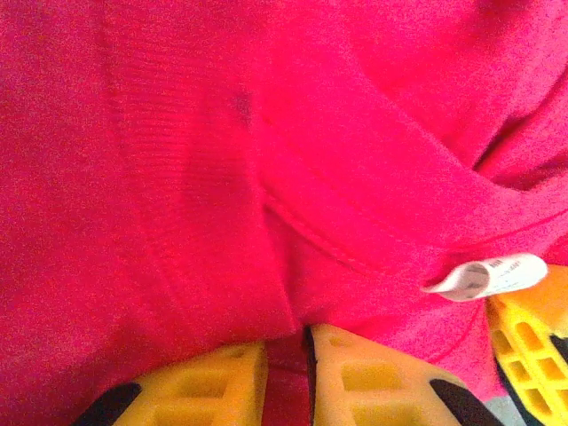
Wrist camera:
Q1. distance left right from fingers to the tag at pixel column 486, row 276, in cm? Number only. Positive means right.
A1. 6.5

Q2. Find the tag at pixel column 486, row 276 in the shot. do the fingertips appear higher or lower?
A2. lower

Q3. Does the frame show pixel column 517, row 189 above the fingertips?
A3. yes

